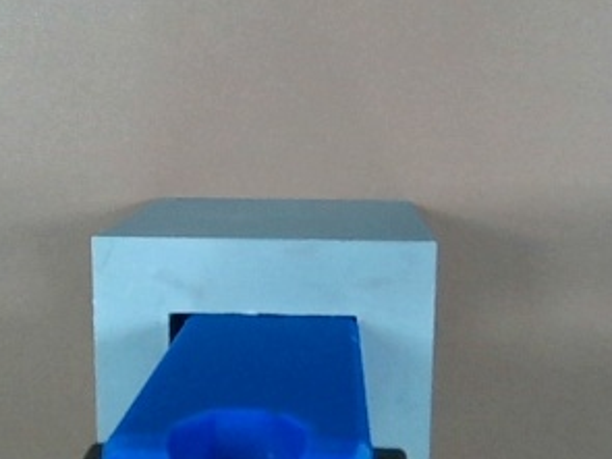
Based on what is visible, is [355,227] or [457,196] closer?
[355,227]

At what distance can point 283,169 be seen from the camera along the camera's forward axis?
0.282 m

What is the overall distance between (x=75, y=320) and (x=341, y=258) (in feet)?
0.431

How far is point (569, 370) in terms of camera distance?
292 mm

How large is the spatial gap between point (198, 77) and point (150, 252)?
3.65 inches

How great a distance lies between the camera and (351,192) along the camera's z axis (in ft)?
0.929

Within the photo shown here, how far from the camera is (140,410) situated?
0.152 meters

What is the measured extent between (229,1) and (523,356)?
16.4 cm

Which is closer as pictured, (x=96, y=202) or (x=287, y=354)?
(x=287, y=354)

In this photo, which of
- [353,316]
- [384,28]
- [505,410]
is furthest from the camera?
[505,410]

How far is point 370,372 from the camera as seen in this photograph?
0.689ft

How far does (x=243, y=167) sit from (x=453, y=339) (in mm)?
98

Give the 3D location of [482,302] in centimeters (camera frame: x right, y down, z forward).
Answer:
(6.3, 2.6, 28.8)

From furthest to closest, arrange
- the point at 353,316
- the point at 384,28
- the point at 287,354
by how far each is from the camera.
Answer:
the point at 384,28 → the point at 353,316 → the point at 287,354

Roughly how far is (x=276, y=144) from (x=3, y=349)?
0.127m

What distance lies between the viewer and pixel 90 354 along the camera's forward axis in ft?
0.971

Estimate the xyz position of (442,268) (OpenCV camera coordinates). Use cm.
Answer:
(4.9, 1.4, 28.7)

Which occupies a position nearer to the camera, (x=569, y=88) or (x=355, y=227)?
(x=355, y=227)

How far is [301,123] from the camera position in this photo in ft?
0.917

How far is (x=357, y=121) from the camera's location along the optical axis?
0.915 feet

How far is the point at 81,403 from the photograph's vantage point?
11.78 inches

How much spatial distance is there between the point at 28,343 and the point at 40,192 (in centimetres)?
5.7

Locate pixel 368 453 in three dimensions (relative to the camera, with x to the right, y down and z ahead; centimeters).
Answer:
(1.1, 3.9, 14.0)
